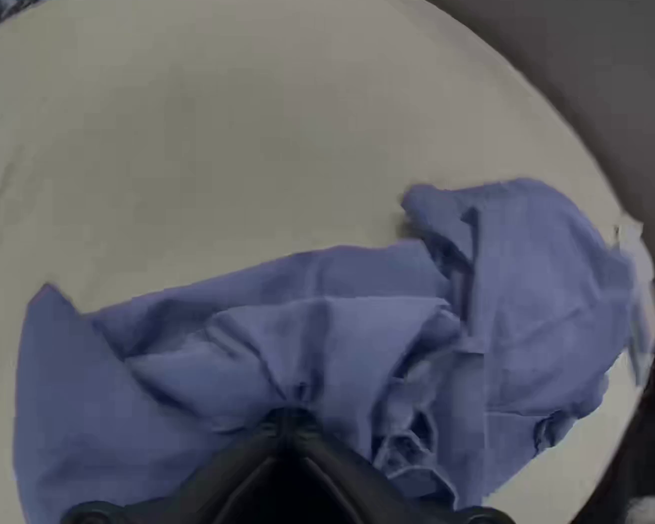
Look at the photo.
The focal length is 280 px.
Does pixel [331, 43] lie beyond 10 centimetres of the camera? yep
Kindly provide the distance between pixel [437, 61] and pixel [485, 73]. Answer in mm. 139 millimetres
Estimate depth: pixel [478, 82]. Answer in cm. 35.9 centimetres
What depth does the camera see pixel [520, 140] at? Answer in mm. 319 millimetres
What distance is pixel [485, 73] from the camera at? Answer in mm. 398 millimetres
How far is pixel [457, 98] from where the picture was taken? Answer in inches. 12.2 inches
